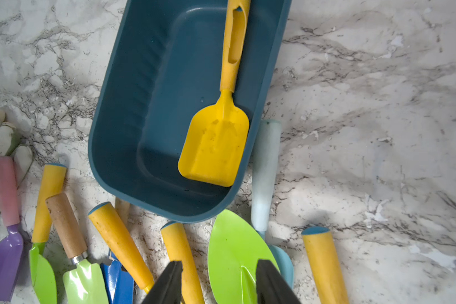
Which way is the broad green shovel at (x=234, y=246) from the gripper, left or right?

The answer is right.

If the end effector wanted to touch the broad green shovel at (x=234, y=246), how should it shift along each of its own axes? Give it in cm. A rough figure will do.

Move 2 centimeters right, 7 centimeters down and 7 centimeters forward.

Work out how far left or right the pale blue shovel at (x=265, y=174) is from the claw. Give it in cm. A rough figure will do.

It's 5 centimeters right.

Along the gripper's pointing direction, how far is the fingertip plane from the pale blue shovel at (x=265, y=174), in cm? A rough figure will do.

I'd say 9 centimeters.

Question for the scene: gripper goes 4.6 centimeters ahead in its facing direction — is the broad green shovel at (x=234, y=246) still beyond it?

yes

